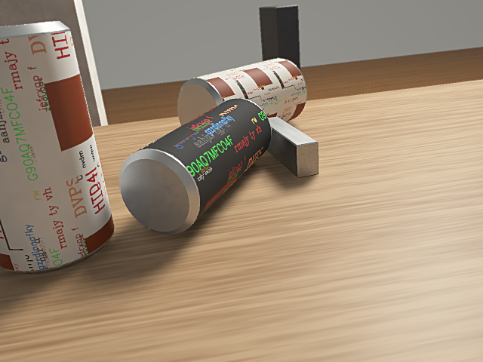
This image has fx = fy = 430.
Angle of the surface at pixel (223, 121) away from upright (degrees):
62
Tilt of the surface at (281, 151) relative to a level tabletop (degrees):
90
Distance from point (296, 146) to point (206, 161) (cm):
8.5
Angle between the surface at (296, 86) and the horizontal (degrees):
74
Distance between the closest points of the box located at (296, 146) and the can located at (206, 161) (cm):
0.4
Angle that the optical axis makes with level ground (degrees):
22
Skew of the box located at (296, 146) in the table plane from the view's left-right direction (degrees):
75
